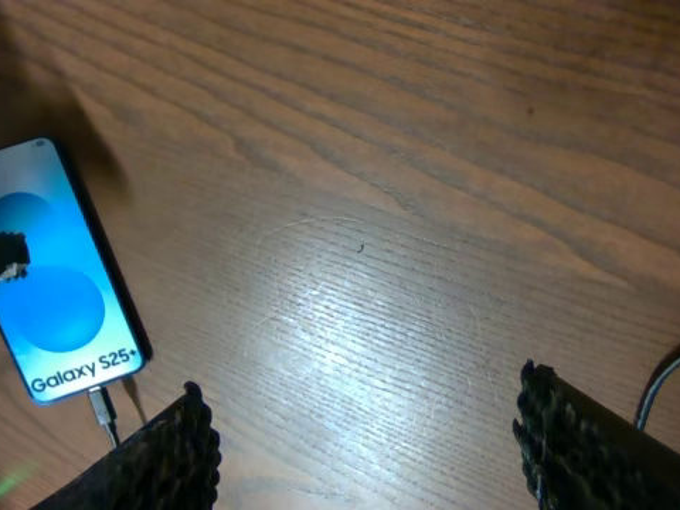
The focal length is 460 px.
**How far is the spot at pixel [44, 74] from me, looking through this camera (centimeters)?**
27.5cm.

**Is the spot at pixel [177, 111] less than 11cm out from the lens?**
no

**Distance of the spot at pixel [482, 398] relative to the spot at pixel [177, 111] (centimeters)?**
Just about 22.6cm.

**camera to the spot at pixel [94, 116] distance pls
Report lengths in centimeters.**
Depth: 27.1cm.

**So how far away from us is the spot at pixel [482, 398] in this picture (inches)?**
The depth is 9.5in.

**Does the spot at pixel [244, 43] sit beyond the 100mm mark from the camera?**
yes

